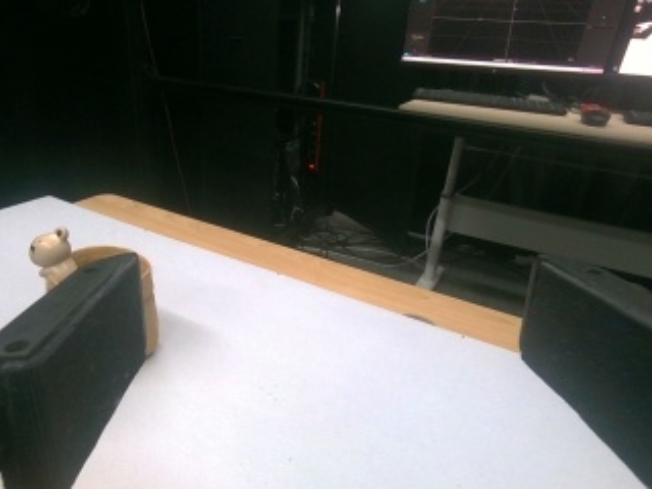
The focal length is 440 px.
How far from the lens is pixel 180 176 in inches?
61.96

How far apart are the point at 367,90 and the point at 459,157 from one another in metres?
0.64

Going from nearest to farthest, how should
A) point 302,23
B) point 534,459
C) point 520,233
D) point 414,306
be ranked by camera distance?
point 534,459, point 414,306, point 520,233, point 302,23

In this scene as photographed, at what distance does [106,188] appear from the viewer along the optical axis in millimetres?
1432

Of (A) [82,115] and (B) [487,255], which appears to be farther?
(B) [487,255]

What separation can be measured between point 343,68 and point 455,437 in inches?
78.57

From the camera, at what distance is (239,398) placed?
1.047ft

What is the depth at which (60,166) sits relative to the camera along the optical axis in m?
1.27

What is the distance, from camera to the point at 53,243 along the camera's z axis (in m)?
0.29

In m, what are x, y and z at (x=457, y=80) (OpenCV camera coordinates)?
(0.451, -0.570, 1.582)

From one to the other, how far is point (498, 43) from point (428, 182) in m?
0.56

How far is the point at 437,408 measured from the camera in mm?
334

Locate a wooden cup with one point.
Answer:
[151,318]

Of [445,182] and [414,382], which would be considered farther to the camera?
[445,182]

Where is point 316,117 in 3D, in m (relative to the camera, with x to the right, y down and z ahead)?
(-0.050, -0.618, 2.151)

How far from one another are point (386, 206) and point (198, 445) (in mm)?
1780

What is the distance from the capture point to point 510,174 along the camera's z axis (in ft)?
6.42

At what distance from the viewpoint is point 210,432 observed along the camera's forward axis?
0.944ft
